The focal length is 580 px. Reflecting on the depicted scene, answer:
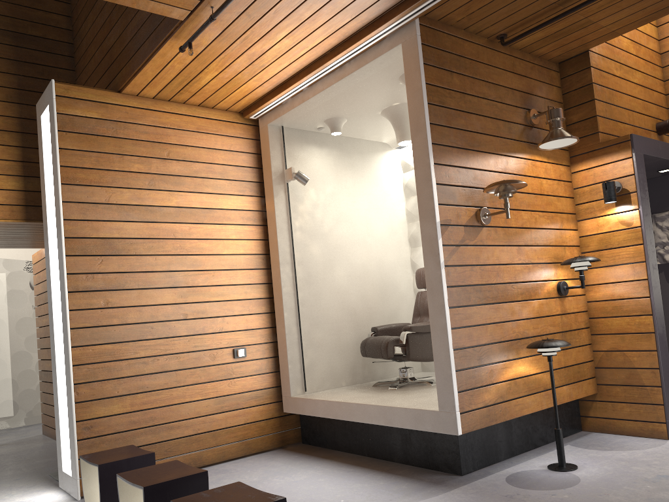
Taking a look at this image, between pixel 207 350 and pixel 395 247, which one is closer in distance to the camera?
pixel 207 350

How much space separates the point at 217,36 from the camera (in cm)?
387

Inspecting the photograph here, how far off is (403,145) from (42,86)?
134 inches

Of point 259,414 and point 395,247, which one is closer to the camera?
point 259,414

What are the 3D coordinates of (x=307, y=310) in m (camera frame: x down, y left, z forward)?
(0.28, 0.25, 5.29)

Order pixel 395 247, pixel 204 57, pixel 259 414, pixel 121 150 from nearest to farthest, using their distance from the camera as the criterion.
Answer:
pixel 204 57 < pixel 121 150 < pixel 259 414 < pixel 395 247

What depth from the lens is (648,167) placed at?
500 centimetres

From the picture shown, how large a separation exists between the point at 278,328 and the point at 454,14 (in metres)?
2.89

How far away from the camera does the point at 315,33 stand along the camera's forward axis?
13.0ft

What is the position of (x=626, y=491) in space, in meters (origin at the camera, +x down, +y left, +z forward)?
(1.20, -1.65, 3.27)

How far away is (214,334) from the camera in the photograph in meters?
4.90

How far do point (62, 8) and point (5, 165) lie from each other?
5.50ft

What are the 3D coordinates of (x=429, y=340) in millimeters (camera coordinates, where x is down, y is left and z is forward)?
(523, -817, 4972)

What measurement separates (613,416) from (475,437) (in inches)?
54.9

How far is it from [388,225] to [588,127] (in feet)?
7.00

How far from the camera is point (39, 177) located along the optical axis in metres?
5.30

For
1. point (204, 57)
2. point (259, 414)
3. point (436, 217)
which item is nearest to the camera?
point (436, 217)

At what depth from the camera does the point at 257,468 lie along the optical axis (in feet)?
15.0

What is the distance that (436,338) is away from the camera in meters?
3.74

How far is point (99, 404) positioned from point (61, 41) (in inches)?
140

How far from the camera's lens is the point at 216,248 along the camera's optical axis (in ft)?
16.4

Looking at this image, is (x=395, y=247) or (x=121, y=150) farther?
(x=395, y=247)

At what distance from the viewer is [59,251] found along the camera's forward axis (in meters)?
4.31
